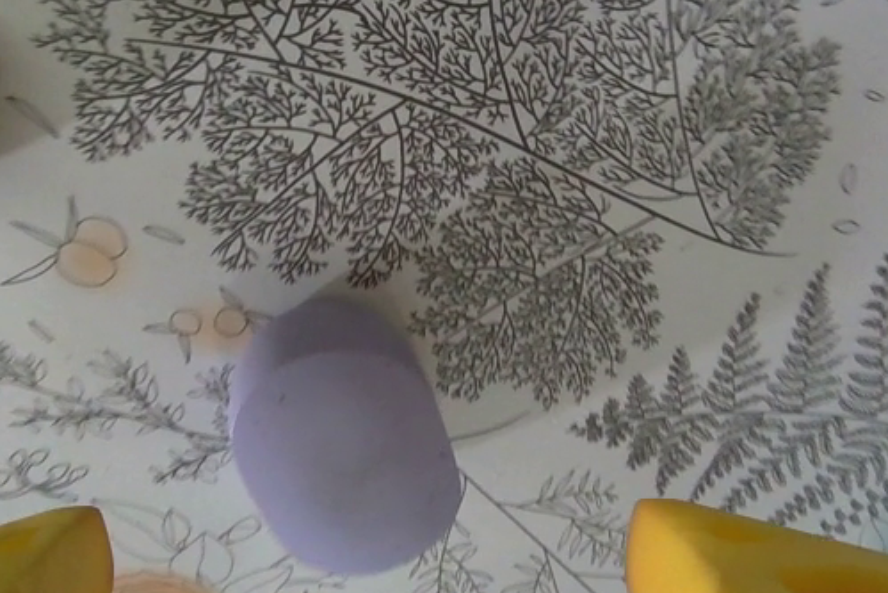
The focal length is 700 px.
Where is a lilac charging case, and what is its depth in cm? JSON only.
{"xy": [342, 444], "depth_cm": 12.8}
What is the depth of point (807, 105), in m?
0.144
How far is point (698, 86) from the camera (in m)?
0.138
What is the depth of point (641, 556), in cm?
8.9
